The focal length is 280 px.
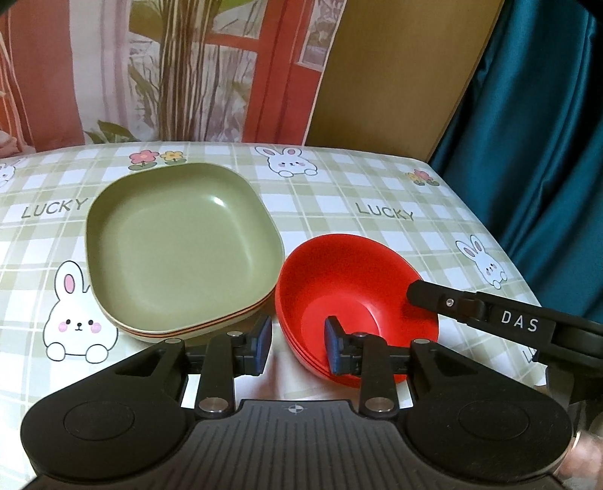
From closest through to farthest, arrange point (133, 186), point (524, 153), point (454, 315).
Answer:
1. point (454, 315)
2. point (133, 186)
3. point (524, 153)

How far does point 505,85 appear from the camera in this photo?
1.168 feet

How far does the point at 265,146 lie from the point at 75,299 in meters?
0.345

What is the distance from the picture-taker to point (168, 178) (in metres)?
0.229

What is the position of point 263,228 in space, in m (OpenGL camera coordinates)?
(-0.027, 0.021, -0.229)

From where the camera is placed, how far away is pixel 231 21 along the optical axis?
0.279m

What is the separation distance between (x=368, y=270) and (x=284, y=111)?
0.325 meters

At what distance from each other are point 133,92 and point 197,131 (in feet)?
0.431

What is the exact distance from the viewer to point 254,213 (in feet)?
0.778

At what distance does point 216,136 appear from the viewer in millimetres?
432

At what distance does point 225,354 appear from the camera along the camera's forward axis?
0.086 metres

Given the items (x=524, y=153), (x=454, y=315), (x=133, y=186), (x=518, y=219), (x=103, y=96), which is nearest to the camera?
(x=454, y=315)

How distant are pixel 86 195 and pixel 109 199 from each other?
0.335ft

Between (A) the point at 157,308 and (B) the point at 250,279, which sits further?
(B) the point at 250,279

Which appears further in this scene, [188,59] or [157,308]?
[188,59]

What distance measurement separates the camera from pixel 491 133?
42.3 centimetres

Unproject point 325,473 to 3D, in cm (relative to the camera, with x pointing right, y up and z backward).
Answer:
(0.5, -4.0, -3.9)

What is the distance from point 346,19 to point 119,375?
0.509 metres

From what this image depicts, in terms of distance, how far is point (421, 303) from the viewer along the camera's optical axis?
0.179 m

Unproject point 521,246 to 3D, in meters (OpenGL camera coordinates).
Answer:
(0.443, 0.016, -0.422)

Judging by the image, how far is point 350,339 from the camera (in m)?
0.110

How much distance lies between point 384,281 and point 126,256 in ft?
0.673

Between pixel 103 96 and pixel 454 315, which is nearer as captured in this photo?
pixel 454 315
